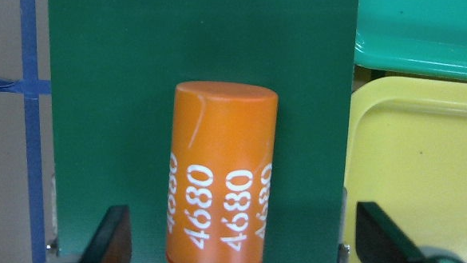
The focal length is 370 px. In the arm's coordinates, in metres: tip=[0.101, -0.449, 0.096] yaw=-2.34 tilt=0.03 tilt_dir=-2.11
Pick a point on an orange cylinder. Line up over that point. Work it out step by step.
Orange cylinder: pixel (224, 120)
Where the gripper would land: (240, 212)
Gap right in the picture ≈ -0.006 m
Gap up in the picture ≈ 0.044 m
Picture right, in the arm's axes = (cos(yaw), sin(yaw)) = (cos(-2.34), sin(-2.34)) = (-0.696, -0.718)
Picture up, in the arm's axes = (-sin(yaw), cos(yaw)) = (0.718, -0.696)
Move = gap right × picture right + gap up × picture up = -0.006 × (-0.696, -0.718) + 0.044 × (0.718, -0.696) = (0.036, -0.026) m
Target = tip + move = (0.101, -0.449) + (0.036, -0.026) = (0.137, -0.475) m
Distance to move = √(0.036² + (-0.026)²) = 0.044 m
Lined up to begin with (within 0.02 m)? 0.044 ≥ 0.02, so no
